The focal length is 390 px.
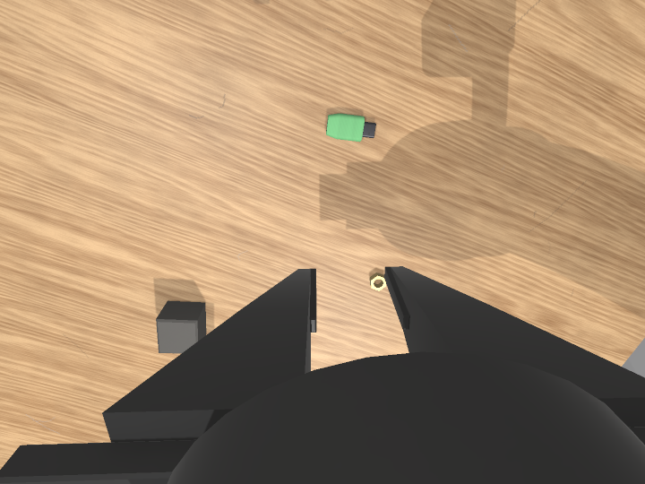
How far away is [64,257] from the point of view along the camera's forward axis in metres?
0.24

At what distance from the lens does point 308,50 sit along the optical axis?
0.20 meters

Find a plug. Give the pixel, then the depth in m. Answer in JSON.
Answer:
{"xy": [349, 127], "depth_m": 0.214}

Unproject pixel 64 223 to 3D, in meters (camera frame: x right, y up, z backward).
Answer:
(-0.153, 0.011, -0.229)

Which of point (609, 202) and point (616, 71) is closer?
point (616, 71)

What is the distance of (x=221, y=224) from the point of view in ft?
0.77

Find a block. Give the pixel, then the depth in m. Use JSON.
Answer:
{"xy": [180, 325], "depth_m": 0.230}

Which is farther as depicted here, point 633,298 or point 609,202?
point 633,298

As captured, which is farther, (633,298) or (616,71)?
(633,298)

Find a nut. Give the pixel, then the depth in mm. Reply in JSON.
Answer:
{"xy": [380, 284], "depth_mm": 253}

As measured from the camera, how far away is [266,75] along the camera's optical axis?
207mm

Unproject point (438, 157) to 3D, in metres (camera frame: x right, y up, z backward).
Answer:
(0.068, 0.050, -0.228)

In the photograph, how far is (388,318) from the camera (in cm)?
26.5

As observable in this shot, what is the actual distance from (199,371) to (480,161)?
0.697 ft

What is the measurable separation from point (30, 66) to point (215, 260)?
0.454ft

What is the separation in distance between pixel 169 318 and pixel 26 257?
0.314ft

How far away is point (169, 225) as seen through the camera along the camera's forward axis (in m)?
0.23

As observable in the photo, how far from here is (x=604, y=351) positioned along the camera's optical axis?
28.6 cm

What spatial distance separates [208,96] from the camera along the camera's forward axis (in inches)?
8.23

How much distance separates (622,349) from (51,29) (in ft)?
1.35
